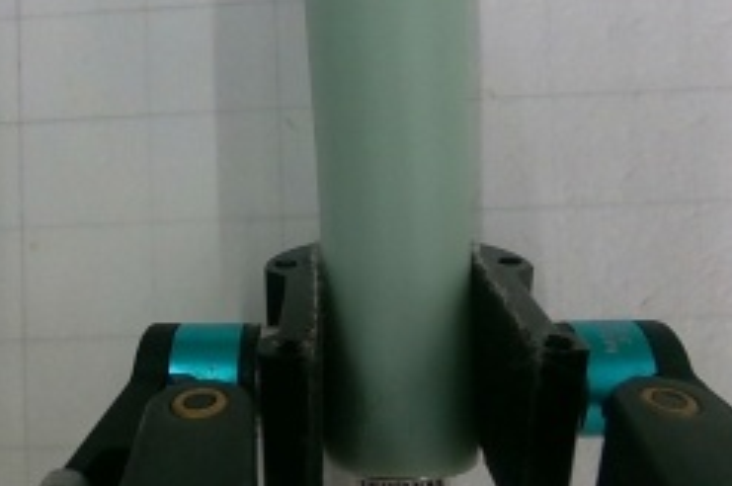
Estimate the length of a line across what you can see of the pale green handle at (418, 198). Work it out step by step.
Physical size ≈ 2.1 cm
Opposite edges: (321, 198), (472, 198)
Size in the image = 472 − 321 = 151 px
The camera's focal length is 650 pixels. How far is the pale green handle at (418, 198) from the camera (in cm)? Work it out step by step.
Depth = focal length × physical size ÷ size in the image = 650 × 2.1 ÷ 151 = 9.0 cm
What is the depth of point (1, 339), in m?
0.12
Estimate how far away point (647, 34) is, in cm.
11.2
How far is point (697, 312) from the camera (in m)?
0.11
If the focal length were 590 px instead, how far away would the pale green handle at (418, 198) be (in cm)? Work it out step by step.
Depth = focal length × physical size ÷ size in the image = 590 × 2.1 ÷ 151 = 8.2 cm
